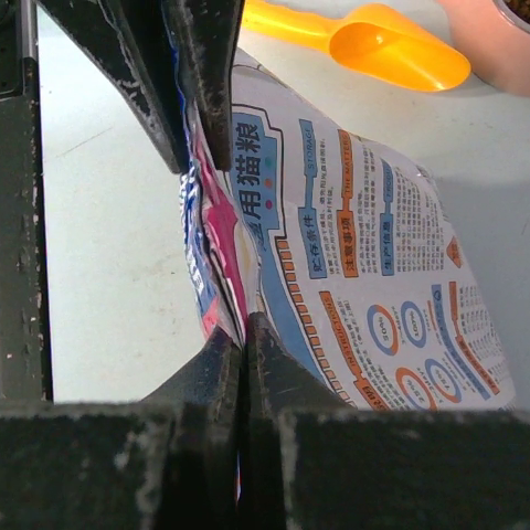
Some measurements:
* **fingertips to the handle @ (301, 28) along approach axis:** 353 millimetres.
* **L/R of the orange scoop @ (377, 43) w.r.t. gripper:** Right.
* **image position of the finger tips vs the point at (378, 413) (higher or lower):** Higher.
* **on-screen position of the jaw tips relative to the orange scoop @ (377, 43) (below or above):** Below.
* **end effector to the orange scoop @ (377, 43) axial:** 333 millimetres.
